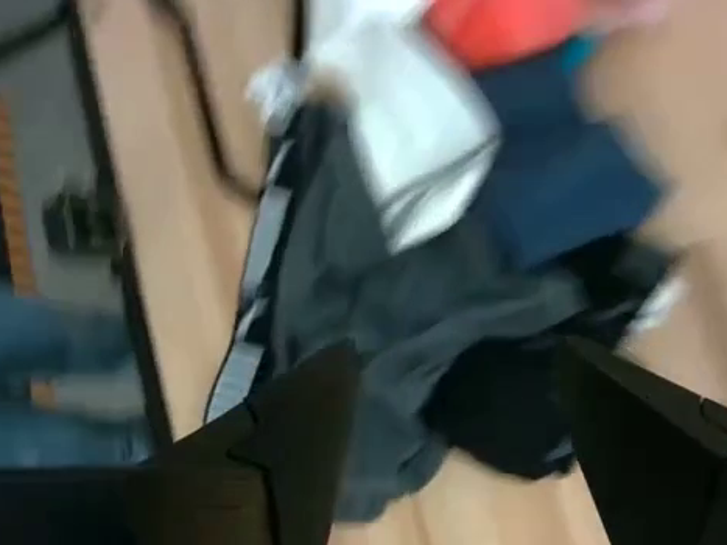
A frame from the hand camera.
Prompt: Checking alignment with the white sock at [414, 109]: does the arm go left or right?
Response: Left.

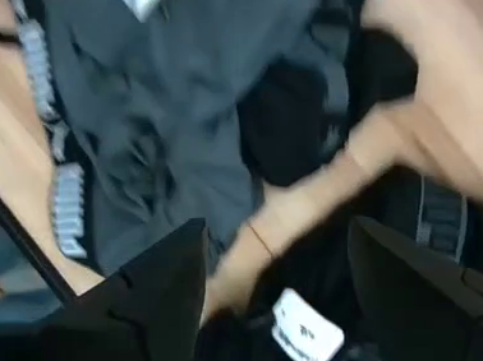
Prompt: Checking alignment with the white tag at [304, 332]: does the arm go left or right?
Response: Right.

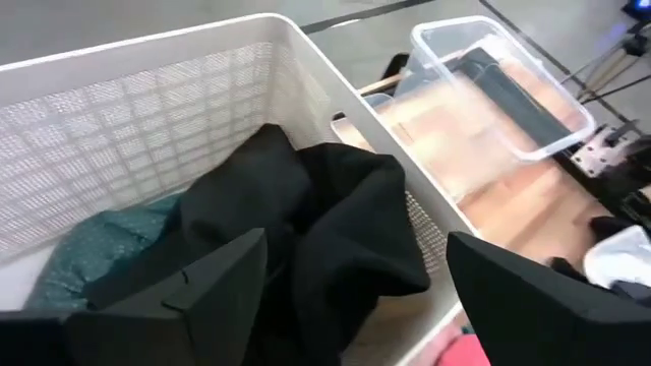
Prompt: Checking alignment with the teal cloth at [92, 254]: does the arm go left or right?
Response: Left.

